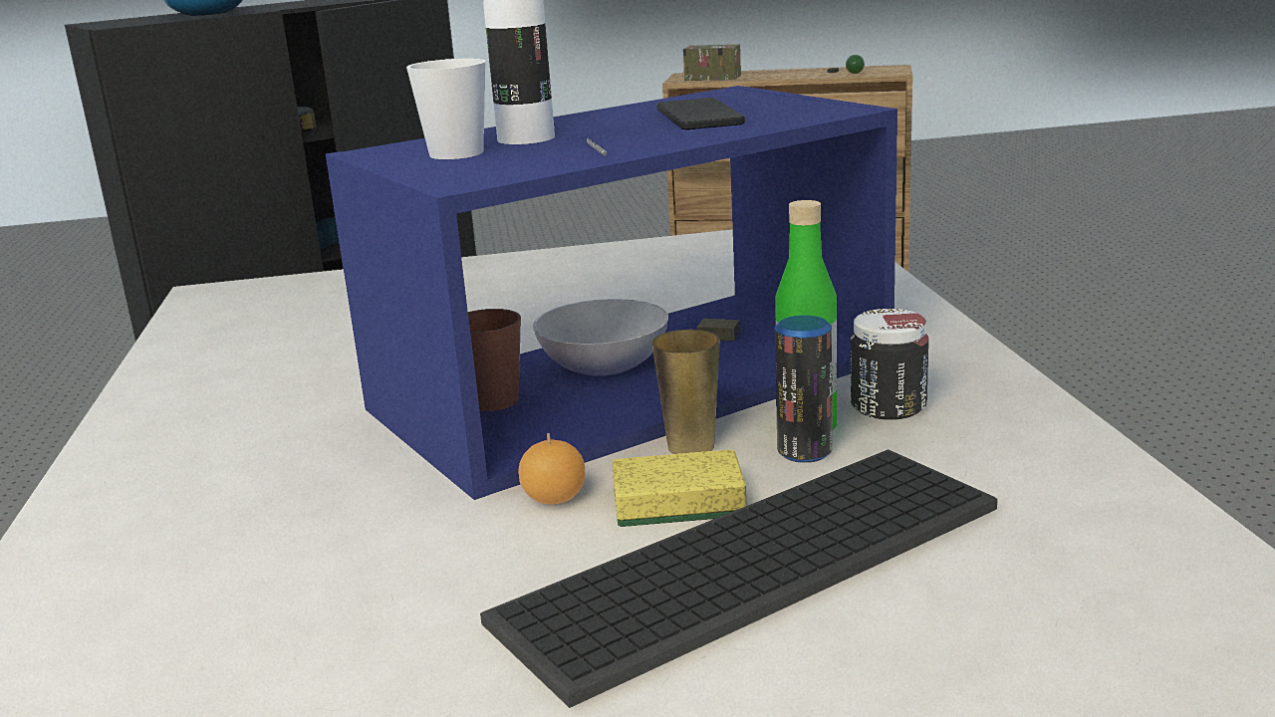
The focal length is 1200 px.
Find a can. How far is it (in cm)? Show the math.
Location: (803, 387)
Edge pixels: (803, 316), (803, 462)
Apparent size = 462 - 316 = 146 px
Real size ≈ 14.0 cm
Distance = focal length · real size / apparent size = 1200 · 14.0 / 146 = 115.1 cm
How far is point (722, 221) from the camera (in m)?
2.87
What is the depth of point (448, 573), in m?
1.00
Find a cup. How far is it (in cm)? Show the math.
Location: (496, 357)
Edge pixels: (494, 309), (494, 409)
Apparent size = 409 - 309 = 100 px
Real size ≈ 11.2 cm
Distance = focal length · real size / apparent size = 1200 · 11.2 / 100 = 134.4 cm
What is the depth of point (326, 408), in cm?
135.0
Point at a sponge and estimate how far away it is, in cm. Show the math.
Location: (677, 487)
Edge pixels: (615, 493), (744, 482)
Apparent size = √((744 - 615)² + (493 - 482)²) = 129 px
Real size ≈ 11.3 cm
Distance = focal length · real size / apparent size = 1200 · 11.3 / 129 = 105.1 cm
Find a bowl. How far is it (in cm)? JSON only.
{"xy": [601, 329], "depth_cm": 142.8}
